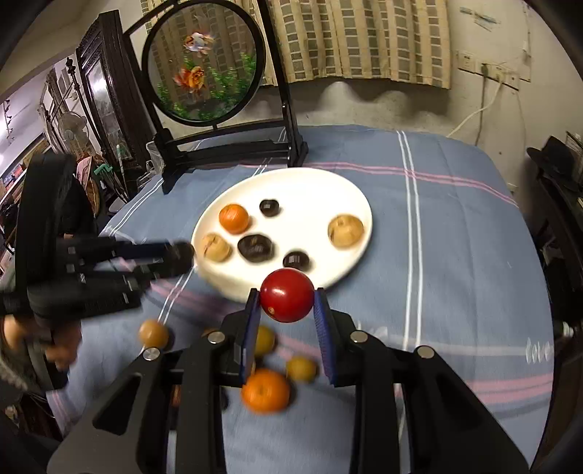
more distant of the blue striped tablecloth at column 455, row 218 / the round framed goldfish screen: the round framed goldfish screen
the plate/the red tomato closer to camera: the red tomato
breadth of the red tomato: 3.0cm
